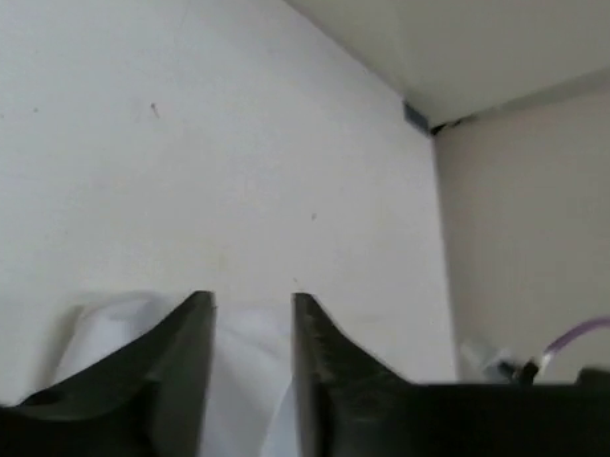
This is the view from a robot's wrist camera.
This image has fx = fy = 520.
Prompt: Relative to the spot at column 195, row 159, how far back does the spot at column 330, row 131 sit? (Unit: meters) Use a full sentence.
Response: Behind the spot at column 195, row 159, at a greater camera distance, sits the spot at column 330, row 131, by 0.183 m.

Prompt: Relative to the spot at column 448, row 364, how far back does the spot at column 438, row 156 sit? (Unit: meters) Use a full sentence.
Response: Behind the spot at column 448, row 364, at a greater camera distance, sits the spot at column 438, row 156, by 0.187 m.

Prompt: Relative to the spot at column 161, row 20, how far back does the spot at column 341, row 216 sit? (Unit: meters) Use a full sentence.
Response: Behind the spot at column 161, row 20, at a greater camera distance, sits the spot at column 341, row 216, by 0.185 m.

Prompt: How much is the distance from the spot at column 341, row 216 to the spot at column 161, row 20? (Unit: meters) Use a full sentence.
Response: The segment joining the spot at column 341, row 216 and the spot at column 161, row 20 has a length of 0.270 m.

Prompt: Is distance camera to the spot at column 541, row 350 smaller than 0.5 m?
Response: no

